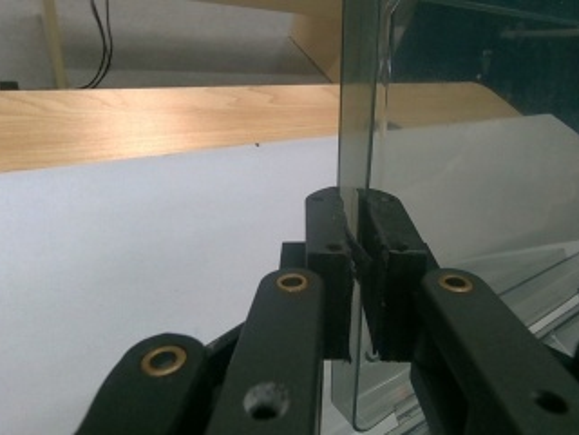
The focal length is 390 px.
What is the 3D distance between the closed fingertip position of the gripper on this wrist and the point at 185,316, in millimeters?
90

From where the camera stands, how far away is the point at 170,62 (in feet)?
5.390

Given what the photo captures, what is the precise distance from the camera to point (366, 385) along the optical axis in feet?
0.328

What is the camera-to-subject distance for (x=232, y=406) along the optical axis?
0.050 metres

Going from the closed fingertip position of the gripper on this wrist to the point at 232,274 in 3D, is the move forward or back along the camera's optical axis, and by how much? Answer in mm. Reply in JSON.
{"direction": "forward", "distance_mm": 76}

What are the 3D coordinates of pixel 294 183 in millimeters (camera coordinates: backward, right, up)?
(-243, 3, 21)

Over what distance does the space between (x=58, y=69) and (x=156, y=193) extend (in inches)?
54.34

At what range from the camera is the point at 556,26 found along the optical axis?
17.0 centimetres

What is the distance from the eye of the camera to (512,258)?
7.79 inches

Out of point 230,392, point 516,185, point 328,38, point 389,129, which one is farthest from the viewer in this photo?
point 328,38

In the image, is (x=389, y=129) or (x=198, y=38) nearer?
(x=389, y=129)

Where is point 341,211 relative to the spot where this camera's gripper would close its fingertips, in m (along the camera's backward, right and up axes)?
(0.011, -0.002, 0.004)

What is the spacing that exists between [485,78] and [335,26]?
1.797 meters

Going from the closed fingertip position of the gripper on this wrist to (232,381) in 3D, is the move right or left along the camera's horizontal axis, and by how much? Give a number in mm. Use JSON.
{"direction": "left", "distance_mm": 23}

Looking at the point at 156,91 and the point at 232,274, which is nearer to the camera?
the point at 232,274

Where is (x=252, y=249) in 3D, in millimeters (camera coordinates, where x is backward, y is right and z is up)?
(-200, -18, -16)

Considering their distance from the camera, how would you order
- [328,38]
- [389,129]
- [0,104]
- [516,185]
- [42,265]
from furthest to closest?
[328,38], [0,104], [516,185], [42,265], [389,129]

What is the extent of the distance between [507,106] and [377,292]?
5.29 inches

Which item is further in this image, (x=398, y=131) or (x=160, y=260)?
(x=160, y=260)

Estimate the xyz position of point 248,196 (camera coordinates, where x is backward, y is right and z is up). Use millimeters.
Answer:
(-226, -23, 12)

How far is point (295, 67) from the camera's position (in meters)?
1.901

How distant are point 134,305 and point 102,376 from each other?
30 millimetres

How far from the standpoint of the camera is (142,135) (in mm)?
270

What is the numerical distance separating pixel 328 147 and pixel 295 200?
6.6 cm

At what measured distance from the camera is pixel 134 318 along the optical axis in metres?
0.161

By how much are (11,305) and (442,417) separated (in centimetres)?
15.6

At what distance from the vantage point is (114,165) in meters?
0.214
